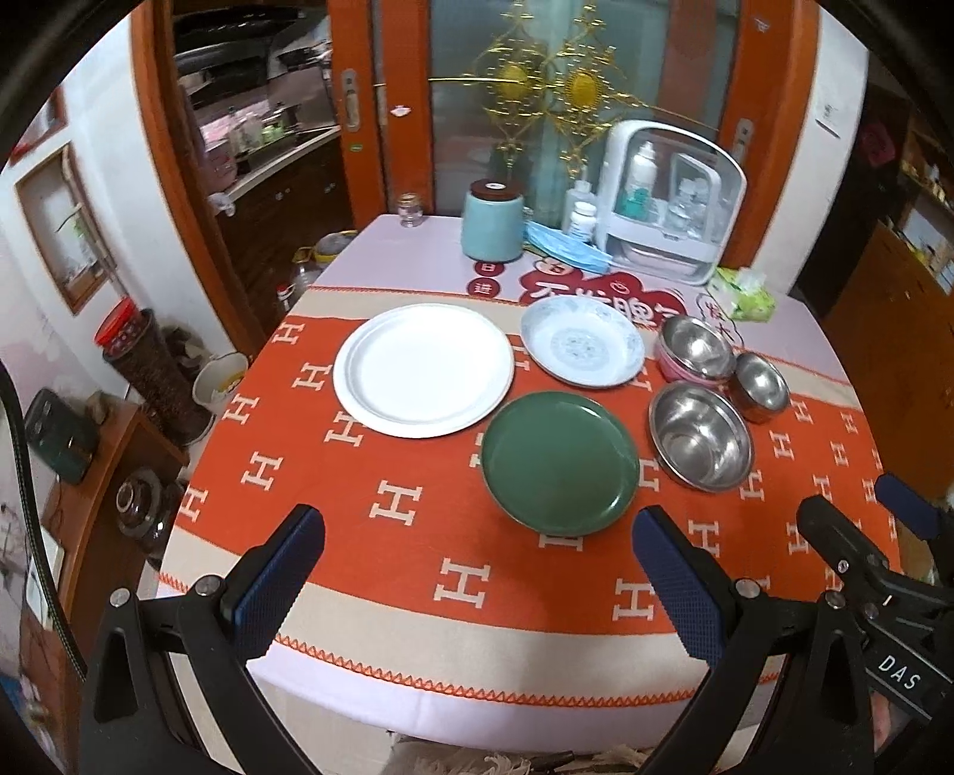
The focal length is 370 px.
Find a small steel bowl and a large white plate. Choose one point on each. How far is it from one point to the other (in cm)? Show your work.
Small steel bowl: at (760, 387), depth ≈ 42.7 cm
Large white plate: at (423, 377), depth ≈ 46.2 cm
Offset in the image plane ≈ 49.4 cm
Depth offset = 46.2 - 42.7 = 3.5 cm
Straight-line distance = sqrt(offset in the image plane^2 + depth offset^2) = sqrt(49.4^2 + 3.5^2) = 49.5 cm
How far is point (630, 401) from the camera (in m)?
0.451
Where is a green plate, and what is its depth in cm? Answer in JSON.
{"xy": [559, 470], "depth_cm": 38.7}
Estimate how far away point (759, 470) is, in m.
0.385
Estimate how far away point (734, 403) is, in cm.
42.8
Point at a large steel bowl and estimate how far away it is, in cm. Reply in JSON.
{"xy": [699, 434], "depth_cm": 41.1}
